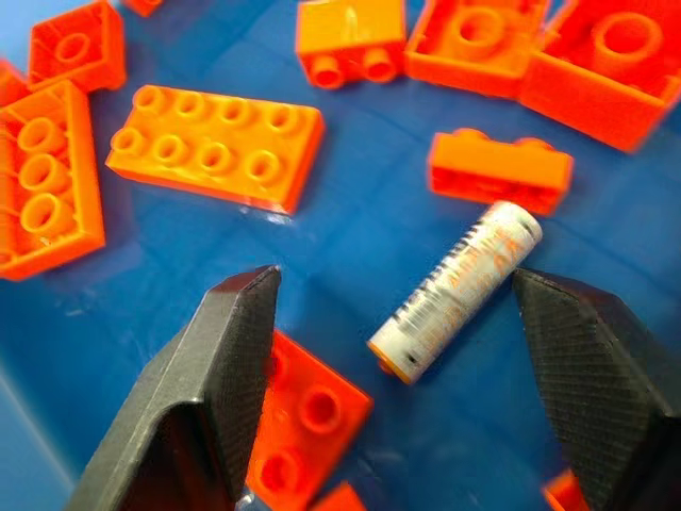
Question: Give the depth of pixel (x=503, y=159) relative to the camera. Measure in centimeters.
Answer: about 10.2 cm

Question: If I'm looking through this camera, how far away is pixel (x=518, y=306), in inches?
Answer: about 4.0 in

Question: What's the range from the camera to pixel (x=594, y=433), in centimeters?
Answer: about 6.8 cm

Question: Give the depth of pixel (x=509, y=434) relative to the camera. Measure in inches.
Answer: about 3.7 in

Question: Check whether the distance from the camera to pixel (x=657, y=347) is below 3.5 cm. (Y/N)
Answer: N

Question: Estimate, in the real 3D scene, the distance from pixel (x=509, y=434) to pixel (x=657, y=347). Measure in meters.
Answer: about 0.041 m

